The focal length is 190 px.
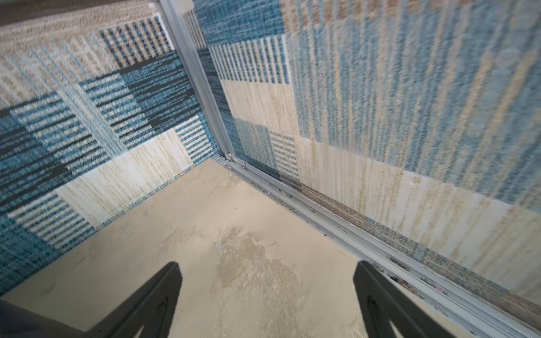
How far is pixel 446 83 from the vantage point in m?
0.16

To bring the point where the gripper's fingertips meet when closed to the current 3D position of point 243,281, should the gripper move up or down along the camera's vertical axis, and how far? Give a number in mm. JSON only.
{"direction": "down", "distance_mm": 101}

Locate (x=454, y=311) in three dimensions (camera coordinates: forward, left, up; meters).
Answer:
(0.211, -0.208, -0.150)

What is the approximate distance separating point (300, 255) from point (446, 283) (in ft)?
0.61

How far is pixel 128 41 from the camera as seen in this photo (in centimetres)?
38.1

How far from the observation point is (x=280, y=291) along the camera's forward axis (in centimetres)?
25.2

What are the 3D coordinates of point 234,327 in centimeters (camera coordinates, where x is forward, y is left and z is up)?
(23.3, 4.1, -18.4)

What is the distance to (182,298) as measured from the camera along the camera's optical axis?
0.889ft

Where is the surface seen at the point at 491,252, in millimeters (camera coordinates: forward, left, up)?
(199, -234, -83)

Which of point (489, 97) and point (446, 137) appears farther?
point (446, 137)

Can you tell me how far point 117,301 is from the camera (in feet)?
0.95

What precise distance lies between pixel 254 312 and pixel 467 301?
0.833 feet

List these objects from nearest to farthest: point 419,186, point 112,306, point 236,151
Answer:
point 419,186 < point 112,306 < point 236,151

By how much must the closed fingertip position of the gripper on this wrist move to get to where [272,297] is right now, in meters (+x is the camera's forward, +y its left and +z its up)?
(0.153, -0.007, -0.108)

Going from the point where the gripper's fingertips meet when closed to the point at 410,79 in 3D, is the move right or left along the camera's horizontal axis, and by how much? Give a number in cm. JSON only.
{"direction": "right", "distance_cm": 12.9}

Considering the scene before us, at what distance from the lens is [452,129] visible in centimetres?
16.9

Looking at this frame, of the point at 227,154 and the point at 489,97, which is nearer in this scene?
the point at 489,97

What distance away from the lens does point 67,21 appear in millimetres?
324

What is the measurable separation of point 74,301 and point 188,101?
422 millimetres

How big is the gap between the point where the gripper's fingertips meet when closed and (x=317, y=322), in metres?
0.18

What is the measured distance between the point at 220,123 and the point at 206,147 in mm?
83

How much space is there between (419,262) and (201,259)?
329 mm

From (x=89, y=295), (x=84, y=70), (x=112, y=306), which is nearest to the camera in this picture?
(x=112, y=306)

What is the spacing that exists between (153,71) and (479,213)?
0.58 meters

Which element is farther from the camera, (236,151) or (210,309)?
(236,151)

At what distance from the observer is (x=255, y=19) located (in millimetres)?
264

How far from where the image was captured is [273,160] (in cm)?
44.4
